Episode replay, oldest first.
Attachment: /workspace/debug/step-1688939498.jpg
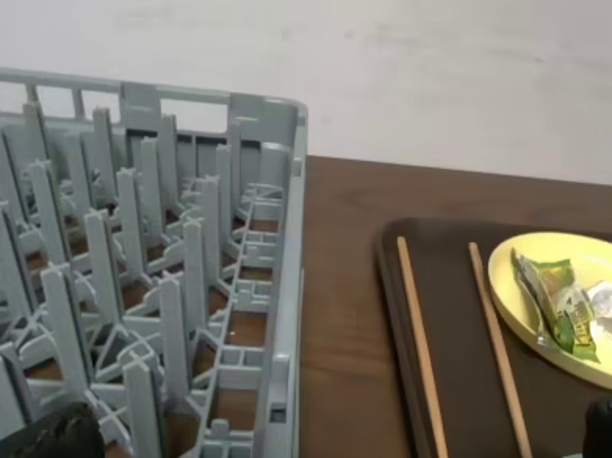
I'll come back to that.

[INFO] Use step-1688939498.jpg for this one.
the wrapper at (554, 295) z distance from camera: 37cm
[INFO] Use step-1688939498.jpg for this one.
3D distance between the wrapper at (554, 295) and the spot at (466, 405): 13cm
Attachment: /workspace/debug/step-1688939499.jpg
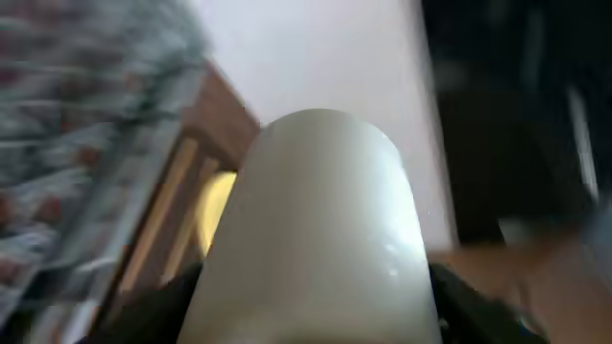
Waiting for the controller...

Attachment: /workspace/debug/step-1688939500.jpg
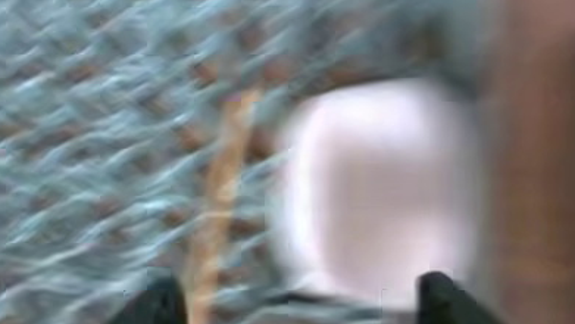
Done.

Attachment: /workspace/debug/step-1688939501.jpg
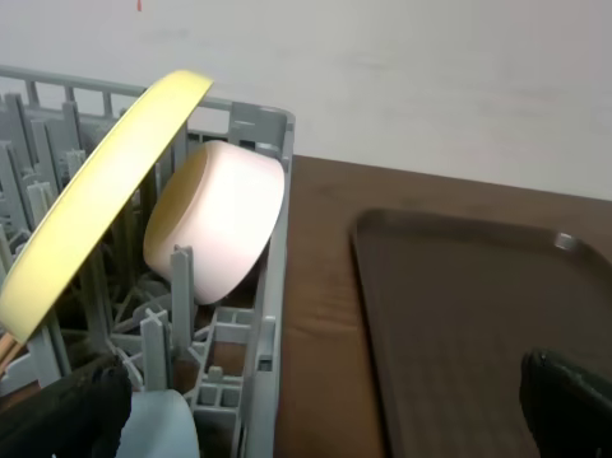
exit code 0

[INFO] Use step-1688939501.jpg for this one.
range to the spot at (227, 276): 27cm
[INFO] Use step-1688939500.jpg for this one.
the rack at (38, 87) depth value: 40cm
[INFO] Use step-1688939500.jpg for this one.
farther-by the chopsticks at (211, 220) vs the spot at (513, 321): 5cm
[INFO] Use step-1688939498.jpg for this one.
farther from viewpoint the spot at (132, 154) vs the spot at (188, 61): The spot at (188, 61)
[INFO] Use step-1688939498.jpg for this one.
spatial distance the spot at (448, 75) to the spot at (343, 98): 12cm
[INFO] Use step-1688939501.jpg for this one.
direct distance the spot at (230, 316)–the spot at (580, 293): 35cm
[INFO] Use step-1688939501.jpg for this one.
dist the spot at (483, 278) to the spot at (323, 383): 22cm
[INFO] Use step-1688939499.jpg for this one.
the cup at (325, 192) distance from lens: 8cm
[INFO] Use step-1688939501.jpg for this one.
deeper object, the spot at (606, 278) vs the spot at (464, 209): The spot at (464, 209)
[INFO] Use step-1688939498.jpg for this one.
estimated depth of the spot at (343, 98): 58cm
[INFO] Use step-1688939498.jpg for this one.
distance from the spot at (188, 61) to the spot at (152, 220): 23cm
